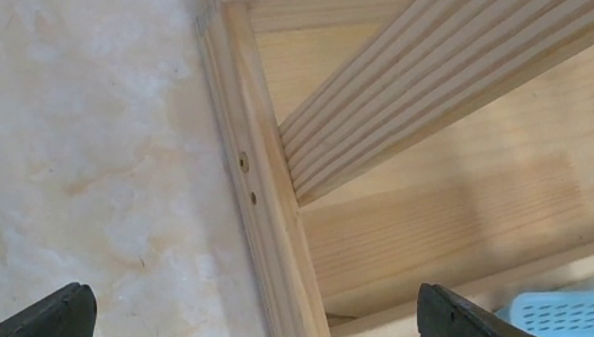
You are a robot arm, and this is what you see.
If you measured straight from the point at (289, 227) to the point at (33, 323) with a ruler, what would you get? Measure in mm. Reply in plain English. The point at (33, 323) lies at a distance from the point at (289, 227) of about 223 mm.
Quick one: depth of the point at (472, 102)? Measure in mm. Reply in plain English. From the lens, the point at (472, 102) is about 209 mm away.
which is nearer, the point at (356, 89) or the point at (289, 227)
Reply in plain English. Looking at the point at (356, 89) and the point at (289, 227), what sits nearer the lens is the point at (356, 89).
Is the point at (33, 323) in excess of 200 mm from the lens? Nope
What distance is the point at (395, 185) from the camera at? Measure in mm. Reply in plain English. The point at (395, 185) appears at a camera distance of 418 mm.
